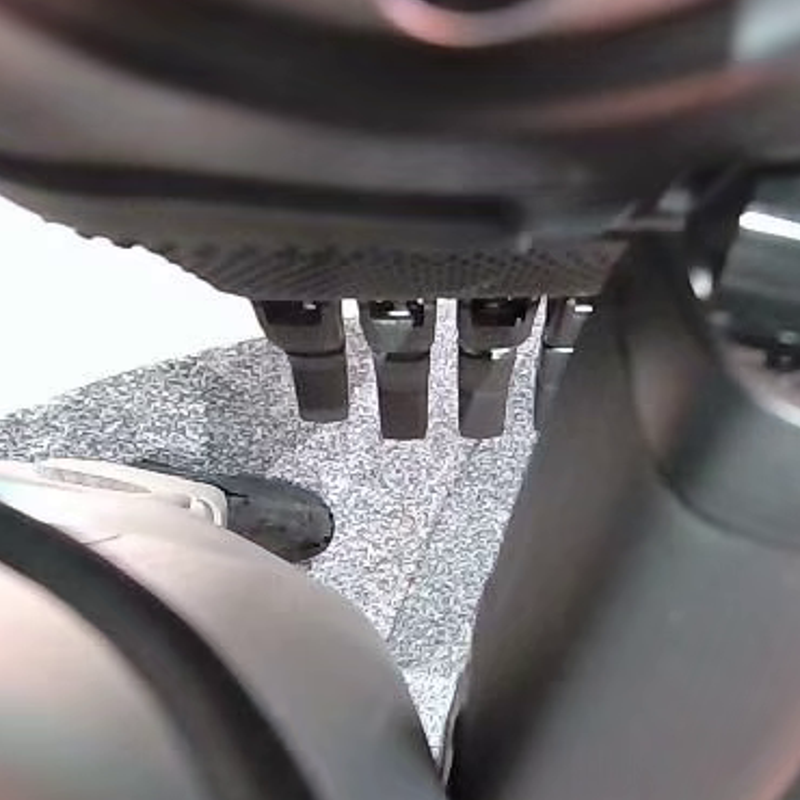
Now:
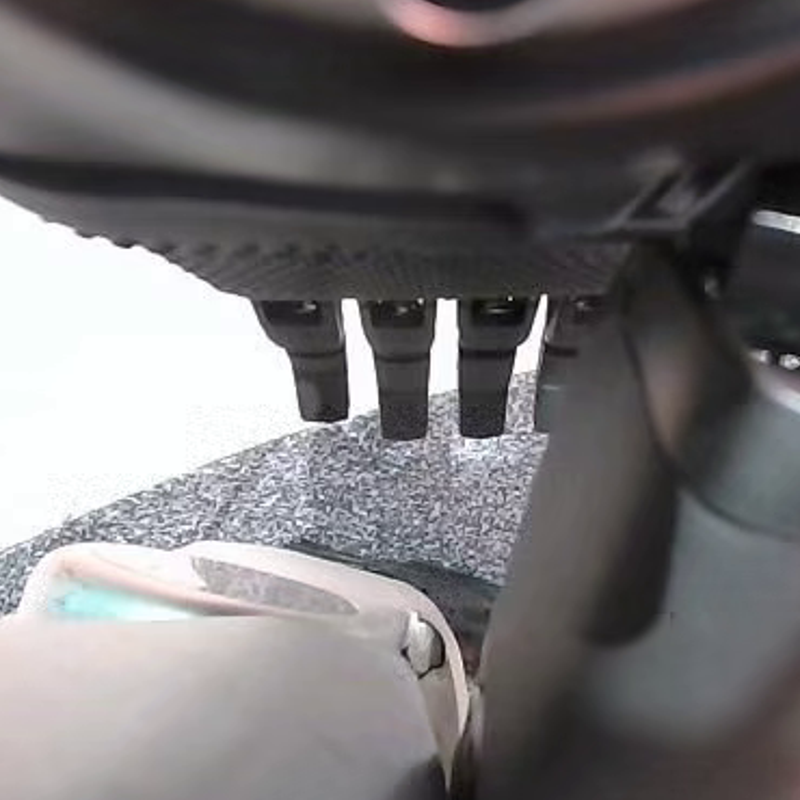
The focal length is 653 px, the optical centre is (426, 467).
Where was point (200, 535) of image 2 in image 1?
[52, 456]
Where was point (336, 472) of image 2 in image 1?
[171, 403]
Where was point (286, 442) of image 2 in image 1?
[126, 378]
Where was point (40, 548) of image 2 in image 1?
out of view
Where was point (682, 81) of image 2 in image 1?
on the gripper
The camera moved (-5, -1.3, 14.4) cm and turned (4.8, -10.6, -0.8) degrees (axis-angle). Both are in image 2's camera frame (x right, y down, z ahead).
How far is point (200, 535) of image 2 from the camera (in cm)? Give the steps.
Same point in image 1: (52, 456)
Lens distortion: small
Without the rotation = (52, 456) rotated by (-4.8, 10.6, 0.8) degrees = (198, 506)
Parallax in y = 506 − 535 = -29 px
Pixels from centre = 506 − 467 = 39 px
Depth = (focal length × move down − pixels from centre × move ahead) ÷ parallax = (653 × (-1.3) − 39 × 14.4) ÷ (-29) = (-848.9 − 561.6) ÷ (-29) = -1410.5 ÷ (-29) = 48.6 cm
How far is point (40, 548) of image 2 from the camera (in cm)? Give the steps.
Same point in image 1: out of view, so can't triangulate
Depth by eye ≈ 47.6 cm
